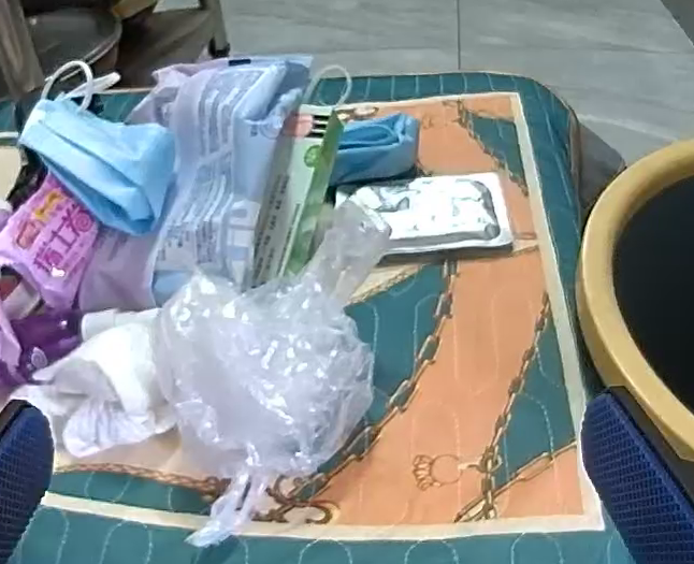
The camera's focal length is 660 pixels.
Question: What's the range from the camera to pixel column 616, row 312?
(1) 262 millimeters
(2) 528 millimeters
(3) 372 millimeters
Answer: 1

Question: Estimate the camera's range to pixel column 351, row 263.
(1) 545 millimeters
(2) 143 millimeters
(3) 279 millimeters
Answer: 3

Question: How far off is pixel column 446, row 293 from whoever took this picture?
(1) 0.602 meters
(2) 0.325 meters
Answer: 2

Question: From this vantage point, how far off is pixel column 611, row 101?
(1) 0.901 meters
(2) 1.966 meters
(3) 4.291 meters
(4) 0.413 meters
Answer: 1

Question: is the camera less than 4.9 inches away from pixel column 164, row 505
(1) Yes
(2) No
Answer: 2

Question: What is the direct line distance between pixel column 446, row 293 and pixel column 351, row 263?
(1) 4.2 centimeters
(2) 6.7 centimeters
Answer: 2

